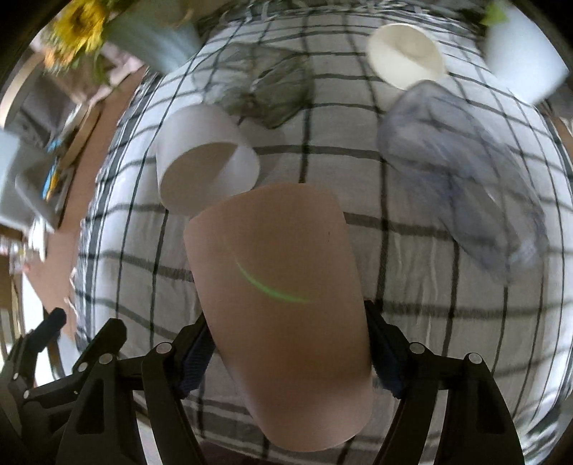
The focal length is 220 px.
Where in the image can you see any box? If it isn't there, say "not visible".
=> not visible
what depth is the white cup at [204, 164] at
If it isn't there, say "not visible".
=> 4.5 inches
